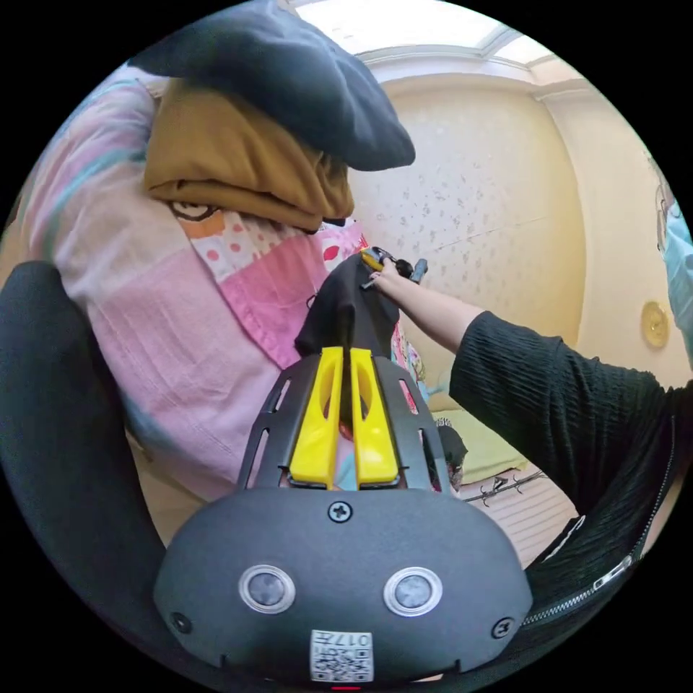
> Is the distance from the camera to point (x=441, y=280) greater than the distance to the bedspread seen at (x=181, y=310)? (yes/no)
yes
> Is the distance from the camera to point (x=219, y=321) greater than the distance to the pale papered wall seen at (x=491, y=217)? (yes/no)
no
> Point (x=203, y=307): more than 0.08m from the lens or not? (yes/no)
yes
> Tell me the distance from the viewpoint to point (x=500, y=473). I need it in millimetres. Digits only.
2140
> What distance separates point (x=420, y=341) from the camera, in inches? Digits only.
89.9
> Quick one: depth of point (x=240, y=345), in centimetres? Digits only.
18.1
